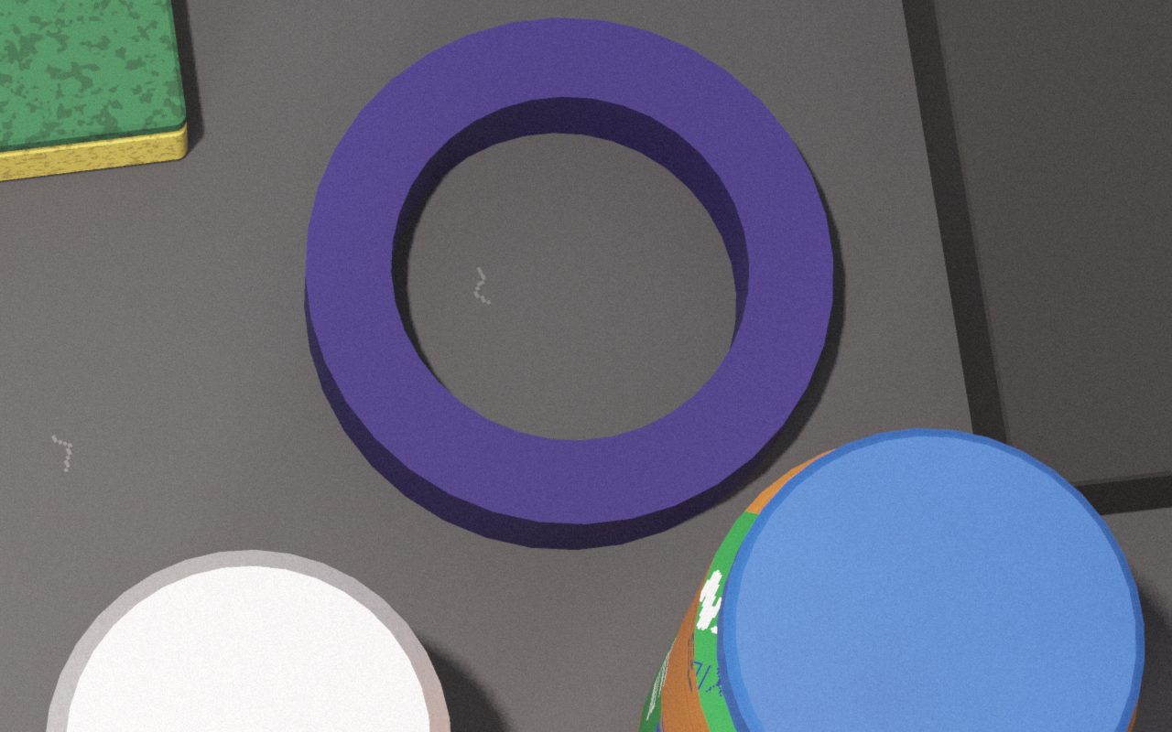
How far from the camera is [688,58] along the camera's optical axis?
0.858m

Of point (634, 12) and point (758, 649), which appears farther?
point (634, 12)

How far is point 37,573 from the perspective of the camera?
2.760 ft

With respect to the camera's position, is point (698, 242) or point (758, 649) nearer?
point (758, 649)

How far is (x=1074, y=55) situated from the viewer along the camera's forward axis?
0.855 meters

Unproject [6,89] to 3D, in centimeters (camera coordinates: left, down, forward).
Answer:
(12.2, -5.8, 84.2)

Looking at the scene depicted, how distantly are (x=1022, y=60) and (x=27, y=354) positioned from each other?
0.222 meters

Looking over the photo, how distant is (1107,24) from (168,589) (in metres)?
0.255

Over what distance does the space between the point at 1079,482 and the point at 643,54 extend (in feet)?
0.431

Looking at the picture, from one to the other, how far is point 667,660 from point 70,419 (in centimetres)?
14.9

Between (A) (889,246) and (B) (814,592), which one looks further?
(A) (889,246)

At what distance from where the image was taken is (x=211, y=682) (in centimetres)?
72.6

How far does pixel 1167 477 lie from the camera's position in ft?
2.736

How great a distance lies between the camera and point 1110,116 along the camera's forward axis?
852mm

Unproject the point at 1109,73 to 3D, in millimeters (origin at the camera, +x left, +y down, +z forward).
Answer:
(-112, -63, 855)

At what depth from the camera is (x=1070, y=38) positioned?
856 mm

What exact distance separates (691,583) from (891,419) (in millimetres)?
57

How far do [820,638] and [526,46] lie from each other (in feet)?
0.657

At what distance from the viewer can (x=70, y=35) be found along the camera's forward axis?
2.778ft

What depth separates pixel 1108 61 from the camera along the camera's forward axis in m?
0.856

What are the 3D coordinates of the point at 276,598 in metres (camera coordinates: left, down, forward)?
(0.057, 0.043, 0.732)
